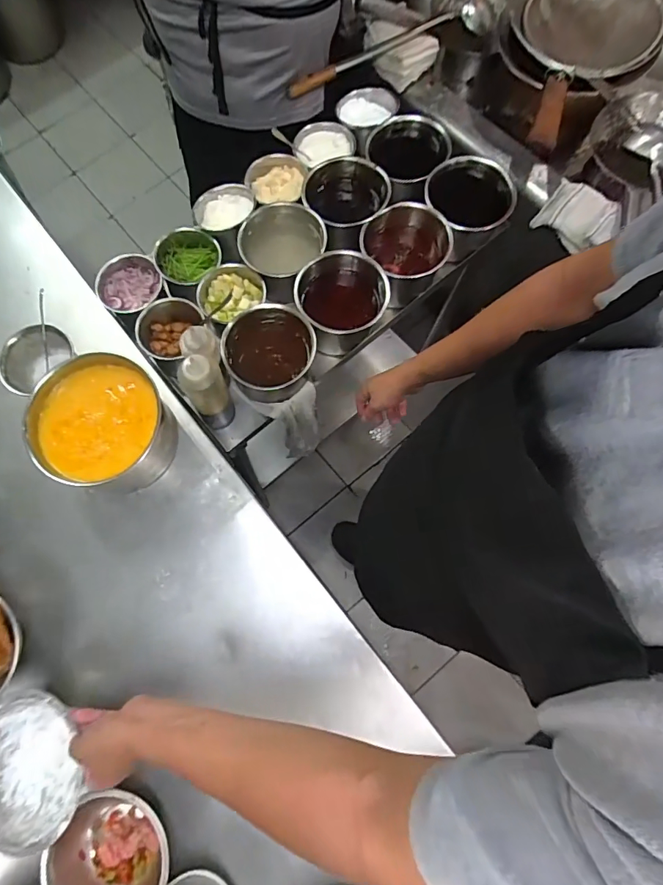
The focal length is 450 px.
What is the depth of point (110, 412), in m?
0.612
